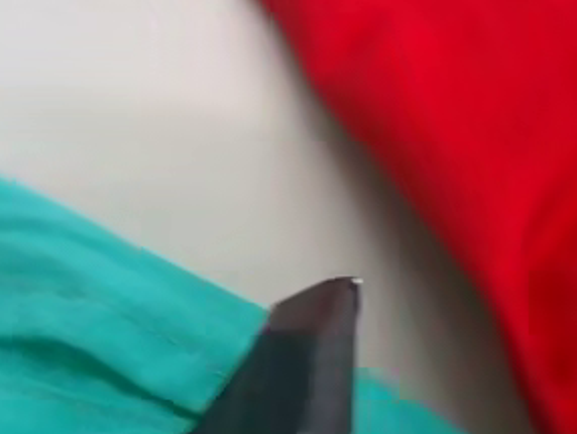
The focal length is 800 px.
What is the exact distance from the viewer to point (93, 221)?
15.8 cm

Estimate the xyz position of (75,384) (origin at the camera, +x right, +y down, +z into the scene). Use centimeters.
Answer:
(-3.5, 2.8, 13.6)

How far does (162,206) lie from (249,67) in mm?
48

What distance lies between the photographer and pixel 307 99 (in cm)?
18.4

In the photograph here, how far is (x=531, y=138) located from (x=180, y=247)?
74mm

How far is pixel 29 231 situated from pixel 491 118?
9.2 centimetres

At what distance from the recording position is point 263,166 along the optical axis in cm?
17.1

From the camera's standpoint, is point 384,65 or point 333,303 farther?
point 384,65

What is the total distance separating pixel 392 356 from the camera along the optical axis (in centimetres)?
14.1

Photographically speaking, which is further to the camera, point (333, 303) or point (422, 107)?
point (422, 107)

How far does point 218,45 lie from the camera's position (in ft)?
0.651

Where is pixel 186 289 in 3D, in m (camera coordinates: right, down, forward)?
(-0.017, 0.013, 0.142)

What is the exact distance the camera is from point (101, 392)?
13.5 cm

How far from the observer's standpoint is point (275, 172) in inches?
6.67

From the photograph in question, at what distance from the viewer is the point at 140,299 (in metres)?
0.139

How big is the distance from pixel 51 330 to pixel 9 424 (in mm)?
16

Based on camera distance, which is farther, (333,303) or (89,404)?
(89,404)

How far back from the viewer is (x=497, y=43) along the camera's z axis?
18.1 centimetres

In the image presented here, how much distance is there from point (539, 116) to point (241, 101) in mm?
67

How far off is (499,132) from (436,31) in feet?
0.114

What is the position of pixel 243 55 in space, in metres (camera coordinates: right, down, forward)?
(-0.010, -0.039, 0.196)
